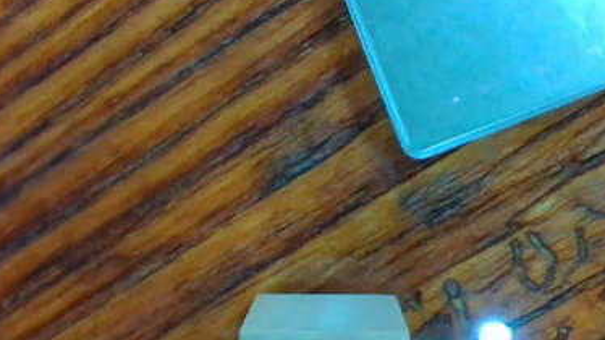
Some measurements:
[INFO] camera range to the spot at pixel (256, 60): 31.4 cm
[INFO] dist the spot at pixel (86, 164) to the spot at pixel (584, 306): 22.6 cm
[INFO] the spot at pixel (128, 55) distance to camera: 31.7 cm
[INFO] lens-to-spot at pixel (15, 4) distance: 31.8 cm
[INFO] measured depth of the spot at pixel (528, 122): 31.0 cm
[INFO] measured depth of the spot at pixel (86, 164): 32.2 cm
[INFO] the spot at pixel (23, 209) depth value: 32.5 cm
